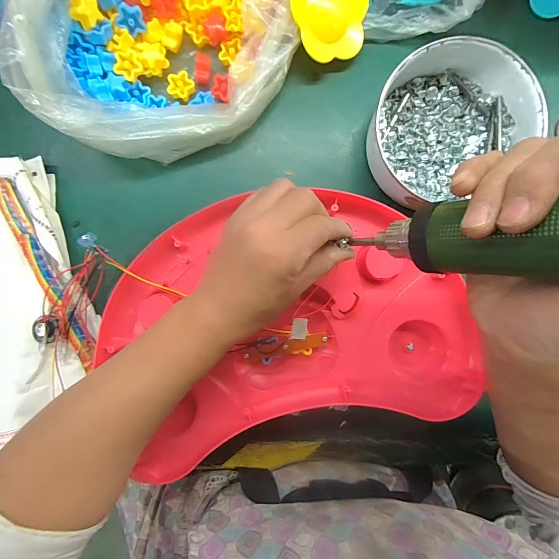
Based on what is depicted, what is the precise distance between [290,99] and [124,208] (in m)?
0.20

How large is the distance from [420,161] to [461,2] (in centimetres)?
14.1

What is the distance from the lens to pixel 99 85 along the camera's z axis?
0.30 m

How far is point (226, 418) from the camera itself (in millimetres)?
291

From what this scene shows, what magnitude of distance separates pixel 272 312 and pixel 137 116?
8.56 inches

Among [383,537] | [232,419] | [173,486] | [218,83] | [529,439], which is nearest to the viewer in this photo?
[383,537]

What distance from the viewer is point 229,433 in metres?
0.29

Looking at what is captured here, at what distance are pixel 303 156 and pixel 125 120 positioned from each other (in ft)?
0.55

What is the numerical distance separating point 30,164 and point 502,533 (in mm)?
492

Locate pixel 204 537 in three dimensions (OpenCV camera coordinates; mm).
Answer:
(-50, 173, 219)

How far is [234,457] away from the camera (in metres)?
0.34

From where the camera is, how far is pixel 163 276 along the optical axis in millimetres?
303

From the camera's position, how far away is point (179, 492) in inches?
13.60

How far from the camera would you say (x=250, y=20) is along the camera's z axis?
0.30 meters

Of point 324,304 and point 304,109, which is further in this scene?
point 304,109

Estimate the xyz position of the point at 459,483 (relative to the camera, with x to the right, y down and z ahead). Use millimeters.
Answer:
(335, 381, 608)

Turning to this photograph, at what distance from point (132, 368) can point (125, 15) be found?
311 mm

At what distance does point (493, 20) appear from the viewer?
0.33 metres

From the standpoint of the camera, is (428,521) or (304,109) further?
(304,109)

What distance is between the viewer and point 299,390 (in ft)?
0.99

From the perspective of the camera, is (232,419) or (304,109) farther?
(304,109)

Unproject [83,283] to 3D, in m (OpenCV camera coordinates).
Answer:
(-0.187, 0.004, 0.310)

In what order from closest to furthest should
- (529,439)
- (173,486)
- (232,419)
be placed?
1. (529,439)
2. (232,419)
3. (173,486)
